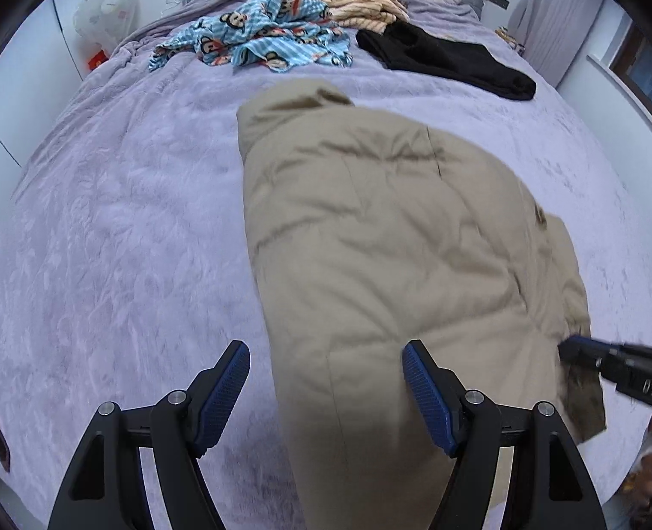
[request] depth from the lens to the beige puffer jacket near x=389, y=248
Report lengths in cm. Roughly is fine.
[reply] 13 cm, roughly.
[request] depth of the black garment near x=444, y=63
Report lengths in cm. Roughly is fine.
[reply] 41 cm, roughly.
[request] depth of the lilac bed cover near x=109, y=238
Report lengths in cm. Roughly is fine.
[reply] 23 cm, roughly.
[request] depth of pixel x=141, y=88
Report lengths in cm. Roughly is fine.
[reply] 35 cm, roughly.
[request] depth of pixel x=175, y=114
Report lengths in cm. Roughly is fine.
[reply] 33 cm, roughly.
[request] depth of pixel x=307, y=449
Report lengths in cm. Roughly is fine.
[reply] 11 cm, roughly.
